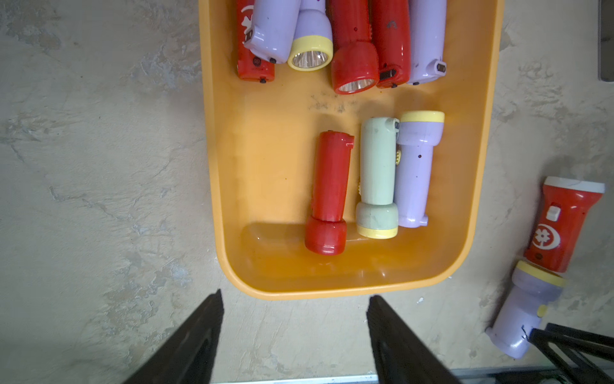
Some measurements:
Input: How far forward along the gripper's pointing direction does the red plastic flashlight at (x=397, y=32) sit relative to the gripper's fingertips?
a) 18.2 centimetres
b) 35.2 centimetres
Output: a)
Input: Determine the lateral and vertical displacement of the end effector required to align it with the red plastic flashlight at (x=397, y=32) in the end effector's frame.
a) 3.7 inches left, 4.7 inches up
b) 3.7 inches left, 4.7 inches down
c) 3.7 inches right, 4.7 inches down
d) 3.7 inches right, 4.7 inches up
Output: d)
